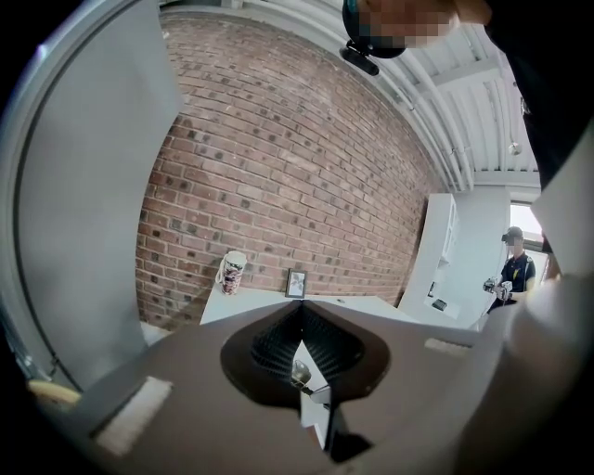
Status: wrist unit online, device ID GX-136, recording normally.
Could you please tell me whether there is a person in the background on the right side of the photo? Yes, there is a person standing in the background on the right.
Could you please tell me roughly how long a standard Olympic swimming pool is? A standard Olympic swimming pool is 50 metres long.
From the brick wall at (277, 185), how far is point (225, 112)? Looks like 43.2 centimetres.
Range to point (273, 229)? Around 66.0 centimetres.
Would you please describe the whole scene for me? This is a wide, fisheye view of an indoor room with a brick wall and a white ceiling with exposed beams or pipes. A white surface by the wall holds a patterned cup-like container and a small framed picture, while a dark gripper-like device fills the foreground. Someone is close to the camera at the upper right, and another person in dark clothing and a cap stands farther back.
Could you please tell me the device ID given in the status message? The device ID is GX-136.
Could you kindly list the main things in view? In view are a brick wall, a white tabletop, a patterned cup-like container, a small framed picture, a large grey panel, white shelving, two people and part of a dark gripper-like device.
